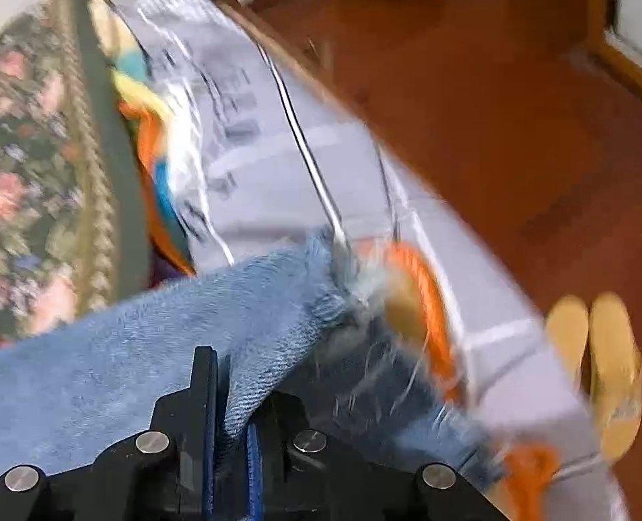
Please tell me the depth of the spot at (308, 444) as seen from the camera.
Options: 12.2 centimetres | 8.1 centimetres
8.1 centimetres
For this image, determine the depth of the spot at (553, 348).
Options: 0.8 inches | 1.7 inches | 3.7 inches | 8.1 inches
8.1 inches
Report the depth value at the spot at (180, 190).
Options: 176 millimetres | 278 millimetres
278 millimetres
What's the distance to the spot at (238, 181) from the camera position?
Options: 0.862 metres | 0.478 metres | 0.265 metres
0.265 metres
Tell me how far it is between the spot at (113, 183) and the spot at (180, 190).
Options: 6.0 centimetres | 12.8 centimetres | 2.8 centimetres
6.0 centimetres
